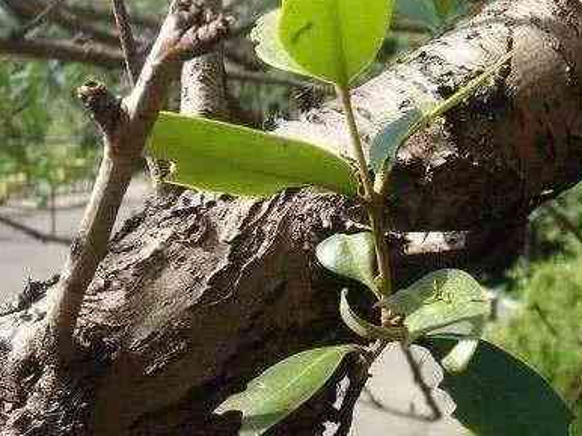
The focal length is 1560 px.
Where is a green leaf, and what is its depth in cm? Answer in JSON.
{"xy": [243, 159], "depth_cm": 53.7}
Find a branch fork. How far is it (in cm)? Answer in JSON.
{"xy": [124, 153], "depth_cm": 42.8}
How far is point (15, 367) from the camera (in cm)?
56.8
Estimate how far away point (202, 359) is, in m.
0.573
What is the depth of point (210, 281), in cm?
57.5
